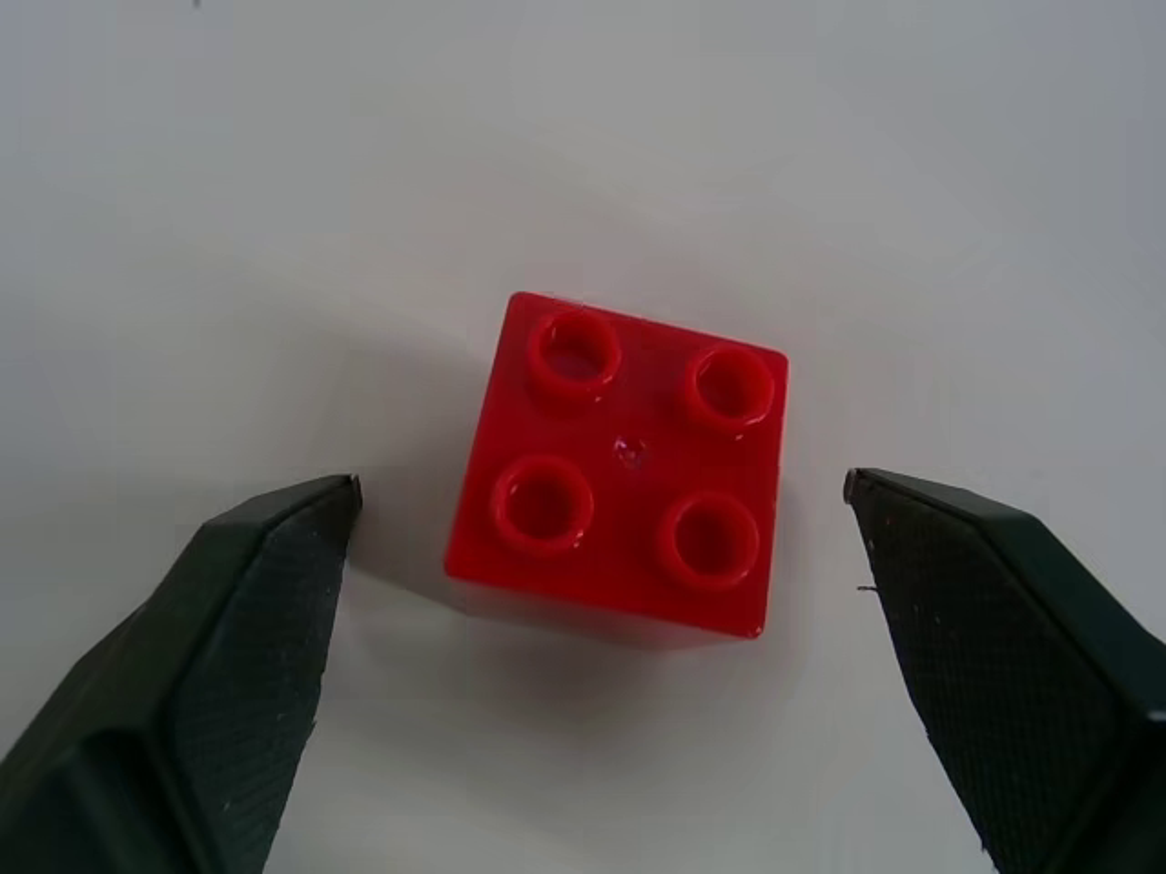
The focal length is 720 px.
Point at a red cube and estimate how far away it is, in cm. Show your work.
Position in the image: (622, 483)
Edge pixels: (476, 433), (774, 501)
Apparent size = √((774 - 476)² + (501 - 433)²) = 306 px
True size ≈ 3.7 cm
Distance = focal length · true size / apparent size = 720 · 3.7 / 306 = 8.7 cm
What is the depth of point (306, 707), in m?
0.078
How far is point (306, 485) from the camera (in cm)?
9.0
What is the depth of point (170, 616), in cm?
6.2
